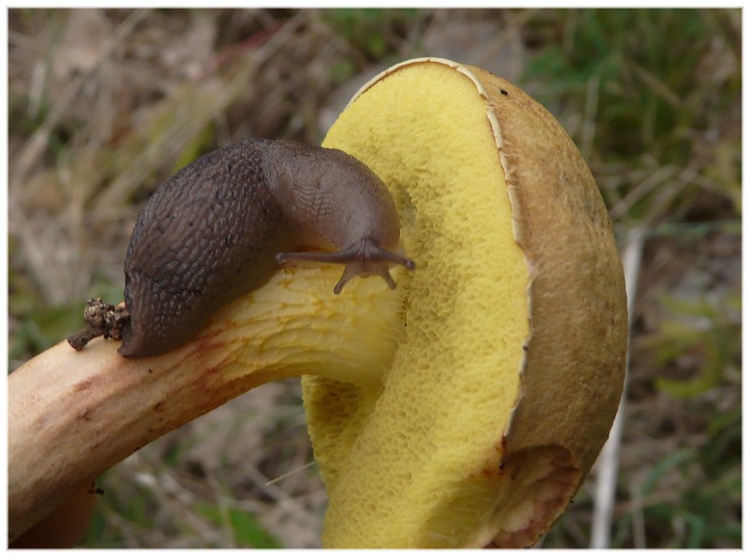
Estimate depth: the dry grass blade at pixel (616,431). 23.0 cm
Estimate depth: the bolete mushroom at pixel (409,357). 15.7 cm
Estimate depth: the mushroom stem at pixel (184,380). 15.5 cm
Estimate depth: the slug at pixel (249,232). 14.8 cm
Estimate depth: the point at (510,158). 14.3 cm
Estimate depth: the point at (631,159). 27.8 cm
